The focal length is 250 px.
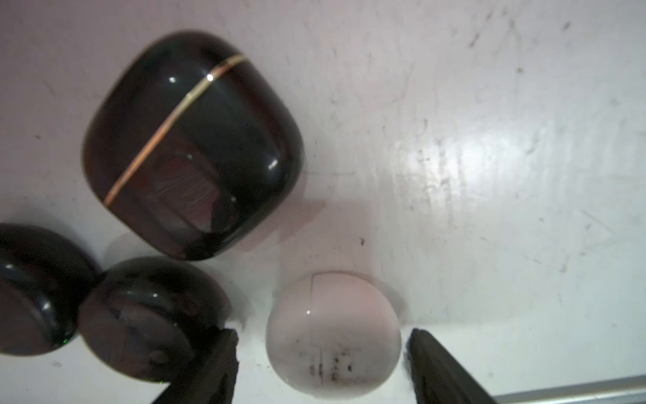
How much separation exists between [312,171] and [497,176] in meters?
0.058

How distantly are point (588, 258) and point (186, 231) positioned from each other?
0.436ft

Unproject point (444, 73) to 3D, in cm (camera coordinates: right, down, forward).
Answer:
(3.3, -3.3, 6.8)

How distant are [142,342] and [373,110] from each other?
10.5 cm

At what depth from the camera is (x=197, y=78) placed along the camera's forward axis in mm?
54

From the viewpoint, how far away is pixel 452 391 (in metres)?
0.067

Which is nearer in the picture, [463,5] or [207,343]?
[463,5]

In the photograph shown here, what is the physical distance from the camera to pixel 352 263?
94 millimetres

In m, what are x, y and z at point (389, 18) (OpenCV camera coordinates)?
(0.017, -0.044, 0.064)

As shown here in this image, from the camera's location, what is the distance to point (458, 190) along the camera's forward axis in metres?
0.081

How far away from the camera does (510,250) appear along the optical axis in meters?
0.089

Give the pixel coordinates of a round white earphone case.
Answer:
(332,335)

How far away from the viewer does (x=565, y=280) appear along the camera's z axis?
93 mm

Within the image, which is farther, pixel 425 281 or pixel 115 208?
pixel 425 281

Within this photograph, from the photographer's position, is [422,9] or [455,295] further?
[455,295]

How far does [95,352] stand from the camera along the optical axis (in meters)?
0.089

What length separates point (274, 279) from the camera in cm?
9.7

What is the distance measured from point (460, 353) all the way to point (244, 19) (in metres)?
0.141

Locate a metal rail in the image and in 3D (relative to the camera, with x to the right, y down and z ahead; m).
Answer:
[544,401], at (0.107, 0.090, 0.121)
